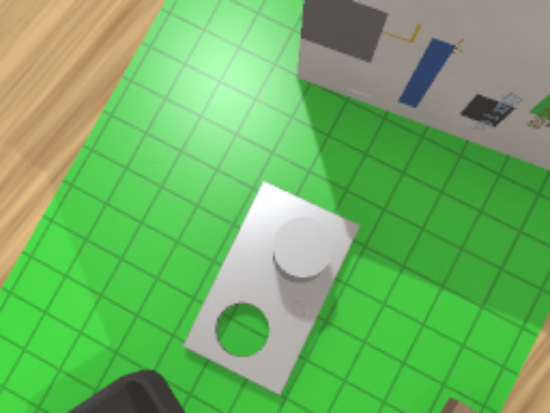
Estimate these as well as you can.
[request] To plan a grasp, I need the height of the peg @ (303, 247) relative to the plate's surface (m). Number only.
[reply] 0.041
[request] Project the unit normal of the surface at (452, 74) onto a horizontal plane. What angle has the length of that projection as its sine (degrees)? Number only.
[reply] 90
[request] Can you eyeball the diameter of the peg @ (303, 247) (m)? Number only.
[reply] 0.029
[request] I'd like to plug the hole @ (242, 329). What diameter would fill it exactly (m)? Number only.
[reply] 0.029
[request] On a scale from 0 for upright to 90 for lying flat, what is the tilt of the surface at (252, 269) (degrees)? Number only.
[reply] 90
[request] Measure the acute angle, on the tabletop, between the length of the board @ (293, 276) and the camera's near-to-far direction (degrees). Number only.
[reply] 25
